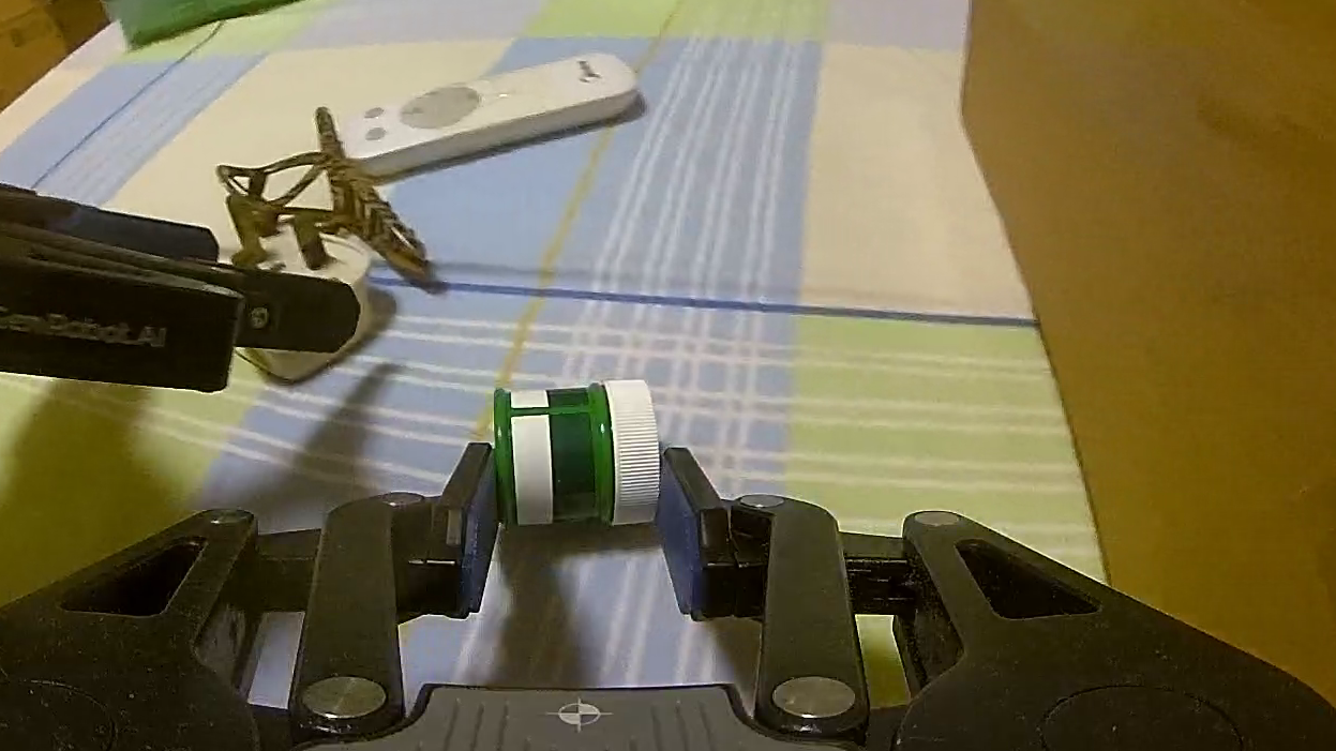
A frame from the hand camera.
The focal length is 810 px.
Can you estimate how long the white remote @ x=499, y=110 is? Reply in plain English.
around 11.4 centimeters
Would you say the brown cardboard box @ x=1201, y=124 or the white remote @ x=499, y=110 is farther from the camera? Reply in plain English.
It would be the white remote.
